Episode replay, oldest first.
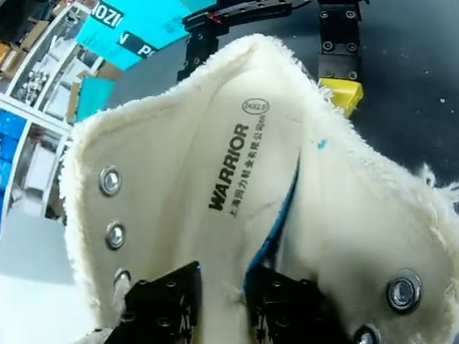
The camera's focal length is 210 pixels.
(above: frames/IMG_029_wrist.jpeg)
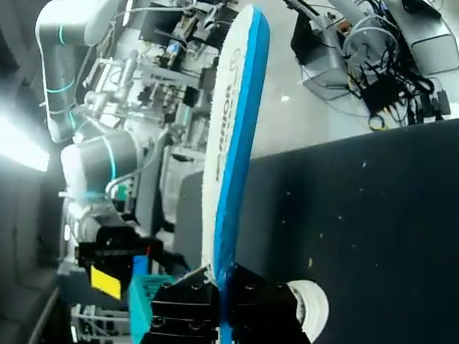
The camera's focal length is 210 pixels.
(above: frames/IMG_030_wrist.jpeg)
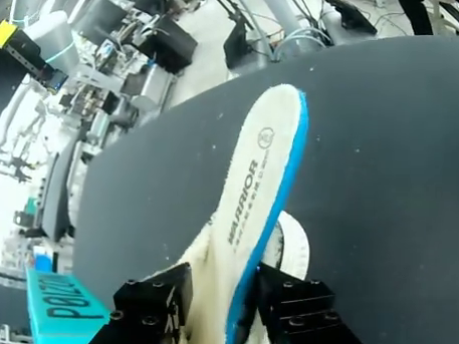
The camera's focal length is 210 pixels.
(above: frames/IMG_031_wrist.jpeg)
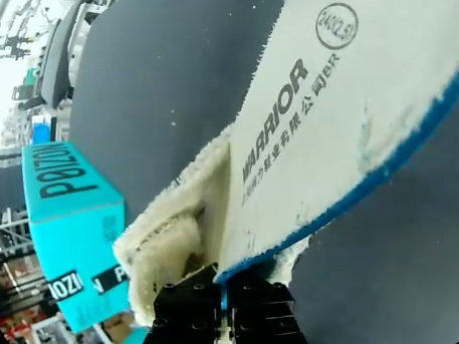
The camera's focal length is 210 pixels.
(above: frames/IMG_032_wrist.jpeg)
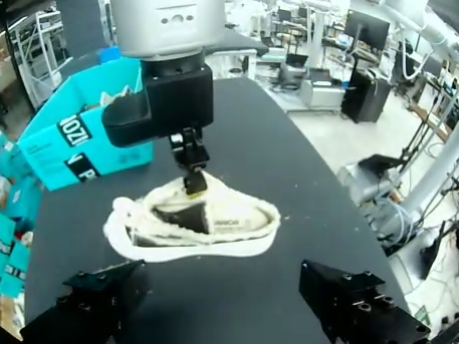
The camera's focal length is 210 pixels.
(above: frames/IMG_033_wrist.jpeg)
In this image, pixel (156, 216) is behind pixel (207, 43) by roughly 4.7 inches.
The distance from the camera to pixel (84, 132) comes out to 12.9 inches.
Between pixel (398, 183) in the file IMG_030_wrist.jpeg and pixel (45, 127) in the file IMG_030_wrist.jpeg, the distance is 167.9 inches.
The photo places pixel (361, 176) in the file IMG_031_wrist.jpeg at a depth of 5.7 inches.
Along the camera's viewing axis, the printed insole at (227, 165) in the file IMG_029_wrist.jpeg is 4.5 inches out.
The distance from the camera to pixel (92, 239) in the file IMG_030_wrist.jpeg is 9.2 inches.
